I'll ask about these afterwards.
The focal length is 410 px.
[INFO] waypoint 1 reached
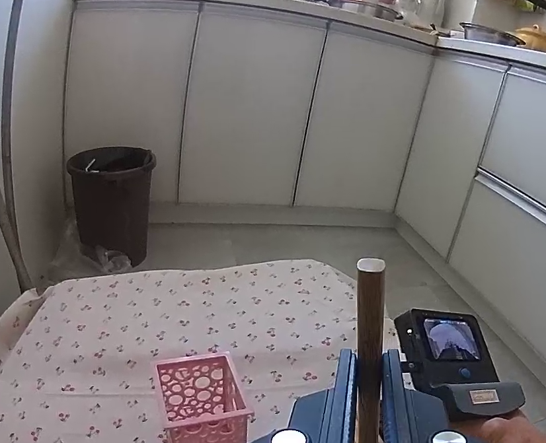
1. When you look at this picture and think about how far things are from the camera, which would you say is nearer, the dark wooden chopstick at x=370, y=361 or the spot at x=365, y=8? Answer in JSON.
{"estimate": "dark wooden chopstick at x=370, y=361"}
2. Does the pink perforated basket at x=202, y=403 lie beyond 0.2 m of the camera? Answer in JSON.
{"estimate": true}
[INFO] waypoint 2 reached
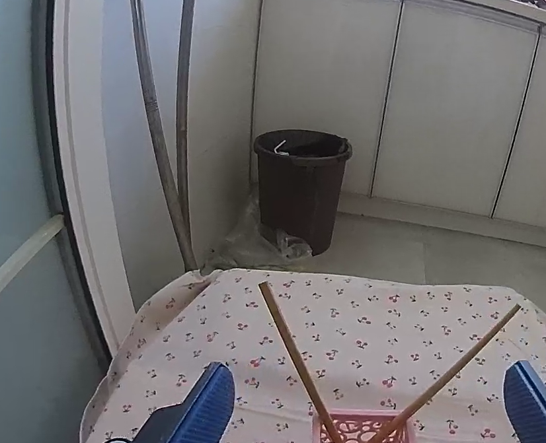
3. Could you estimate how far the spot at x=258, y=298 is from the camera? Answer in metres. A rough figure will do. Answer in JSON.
{"estimate_m": 0.56}
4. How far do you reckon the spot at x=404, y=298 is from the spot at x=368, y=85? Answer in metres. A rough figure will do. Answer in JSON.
{"estimate_m": 0.76}
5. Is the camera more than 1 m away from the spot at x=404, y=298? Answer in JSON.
{"estimate": false}
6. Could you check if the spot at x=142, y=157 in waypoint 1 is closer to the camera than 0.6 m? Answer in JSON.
{"estimate": false}
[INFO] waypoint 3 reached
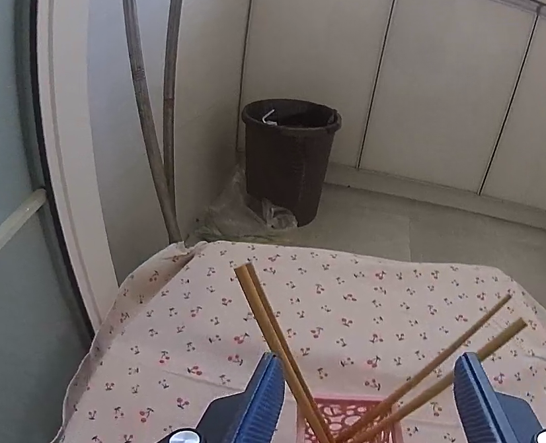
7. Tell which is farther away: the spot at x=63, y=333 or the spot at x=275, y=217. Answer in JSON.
{"estimate": "spot at x=275, y=217"}
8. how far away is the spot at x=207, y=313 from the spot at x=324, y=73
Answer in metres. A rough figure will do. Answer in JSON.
{"estimate_m": 0.86}
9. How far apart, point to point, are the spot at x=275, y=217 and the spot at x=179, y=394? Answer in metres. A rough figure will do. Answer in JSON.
{"estimate_m": 0.67}
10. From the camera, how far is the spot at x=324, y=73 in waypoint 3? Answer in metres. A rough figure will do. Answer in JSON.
{"estimate_m": 1.13}
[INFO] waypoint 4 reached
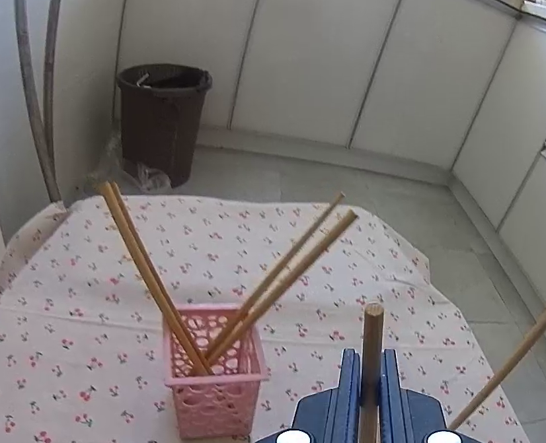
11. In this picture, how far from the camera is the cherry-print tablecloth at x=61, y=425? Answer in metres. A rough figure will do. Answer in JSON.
{"estimate_m": 0.31}
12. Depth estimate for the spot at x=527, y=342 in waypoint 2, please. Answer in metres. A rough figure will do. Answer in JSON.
{"estimate_m": 0.45}
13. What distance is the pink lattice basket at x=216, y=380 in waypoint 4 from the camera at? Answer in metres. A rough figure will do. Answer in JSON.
{"estimate_m": 0.27}
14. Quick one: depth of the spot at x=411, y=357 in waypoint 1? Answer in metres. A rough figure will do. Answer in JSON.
{"estimate_m": 0.33}
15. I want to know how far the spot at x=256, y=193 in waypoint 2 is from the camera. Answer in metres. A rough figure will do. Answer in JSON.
{"estimate_m": 1.14}
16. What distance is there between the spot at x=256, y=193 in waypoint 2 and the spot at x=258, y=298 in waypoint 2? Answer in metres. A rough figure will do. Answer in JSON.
{"estimate_m": 0.61}
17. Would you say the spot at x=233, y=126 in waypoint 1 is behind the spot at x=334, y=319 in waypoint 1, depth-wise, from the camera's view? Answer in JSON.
{"estimate": true}
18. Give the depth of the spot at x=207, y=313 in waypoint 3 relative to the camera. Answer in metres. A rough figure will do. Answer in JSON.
{"estimate_m": 0.49}
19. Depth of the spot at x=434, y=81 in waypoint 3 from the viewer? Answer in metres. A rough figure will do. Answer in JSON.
{"estimate_m": 1.05}
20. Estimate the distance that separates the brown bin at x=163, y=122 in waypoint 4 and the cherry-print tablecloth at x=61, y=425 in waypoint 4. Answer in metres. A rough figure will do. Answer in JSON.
{"estimate_m": 0.80}
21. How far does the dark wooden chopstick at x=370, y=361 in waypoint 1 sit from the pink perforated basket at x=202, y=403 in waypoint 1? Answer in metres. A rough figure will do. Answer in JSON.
{"estimate_m": 0.30}
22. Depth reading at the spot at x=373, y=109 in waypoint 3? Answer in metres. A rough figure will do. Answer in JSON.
{"estimate_m": 1.14}
